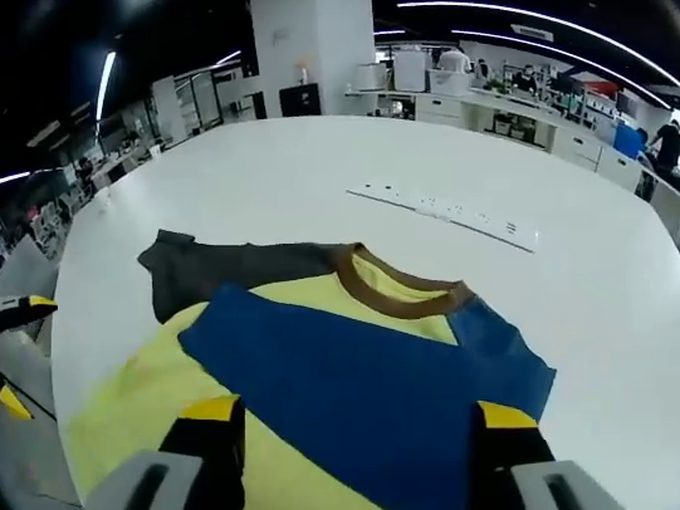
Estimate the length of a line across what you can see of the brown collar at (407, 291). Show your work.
Real size: about 12.6 cm
Opposite edges: (336, 265), (455, 310)
Size in the image = sqrt((455 - 336)^2 + (310 - 265)^2) = 127 px
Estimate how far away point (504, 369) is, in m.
0.17
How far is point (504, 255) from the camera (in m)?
0.28
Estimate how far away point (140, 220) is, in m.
0.46
